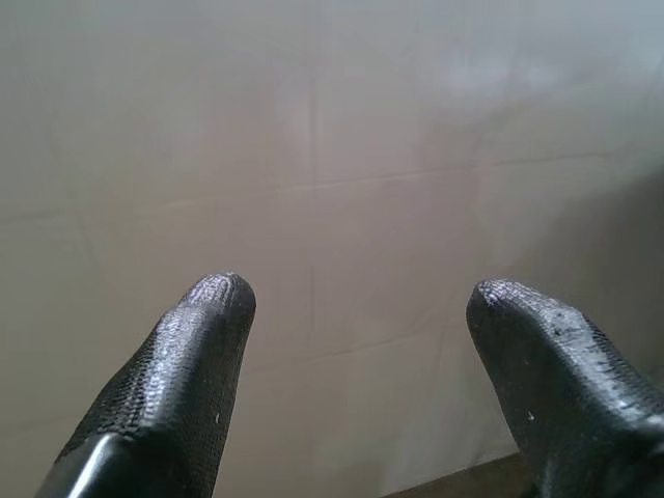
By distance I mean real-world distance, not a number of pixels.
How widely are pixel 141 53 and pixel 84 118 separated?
0.210 ft

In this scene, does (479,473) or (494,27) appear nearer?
(494,27)

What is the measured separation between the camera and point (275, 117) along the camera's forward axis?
349 millimetres

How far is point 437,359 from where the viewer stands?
61.6 cm

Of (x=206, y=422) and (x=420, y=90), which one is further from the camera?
(x=420, y=90)

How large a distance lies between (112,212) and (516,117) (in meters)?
0.390

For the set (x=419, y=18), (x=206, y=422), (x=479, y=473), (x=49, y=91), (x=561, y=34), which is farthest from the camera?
(x=479, y=473)

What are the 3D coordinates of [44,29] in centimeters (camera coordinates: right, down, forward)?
(-18.5, -13.9, 27.0)

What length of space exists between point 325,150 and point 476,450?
2.462 ft

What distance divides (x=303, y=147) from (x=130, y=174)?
14.4 centimetres

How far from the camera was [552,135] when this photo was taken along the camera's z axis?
1.489 ft

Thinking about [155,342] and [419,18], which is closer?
[155,342]

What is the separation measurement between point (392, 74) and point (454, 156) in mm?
114

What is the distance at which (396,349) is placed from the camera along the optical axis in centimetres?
57.3

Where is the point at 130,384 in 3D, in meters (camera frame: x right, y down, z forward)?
(-0.030, 0.020, 0.061)

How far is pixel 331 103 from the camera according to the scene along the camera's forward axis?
0.357 m

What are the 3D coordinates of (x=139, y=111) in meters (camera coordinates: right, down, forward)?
(-0.145, -0.101, 0.315)

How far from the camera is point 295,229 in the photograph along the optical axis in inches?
16.34

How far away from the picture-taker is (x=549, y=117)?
43.9 centimetres

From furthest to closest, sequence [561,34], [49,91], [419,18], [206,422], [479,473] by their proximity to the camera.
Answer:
1. [479,473]
2. [561,34]
3. [419,18]
4. [49,91]
5. [206,422]

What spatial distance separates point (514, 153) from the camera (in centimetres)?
45.0

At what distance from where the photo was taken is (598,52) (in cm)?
41.4

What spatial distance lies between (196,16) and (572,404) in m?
0.321
